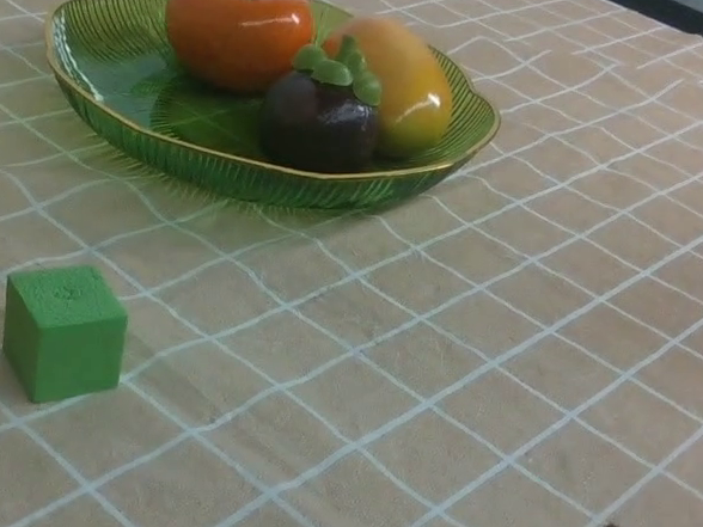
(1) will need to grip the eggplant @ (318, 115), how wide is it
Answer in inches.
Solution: 2.4in
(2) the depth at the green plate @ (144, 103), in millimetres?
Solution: 632mm
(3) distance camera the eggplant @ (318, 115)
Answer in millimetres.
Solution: 550mm
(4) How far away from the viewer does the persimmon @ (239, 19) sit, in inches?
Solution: 23.7in
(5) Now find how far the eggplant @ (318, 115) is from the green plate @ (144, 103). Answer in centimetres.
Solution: 12.8cm
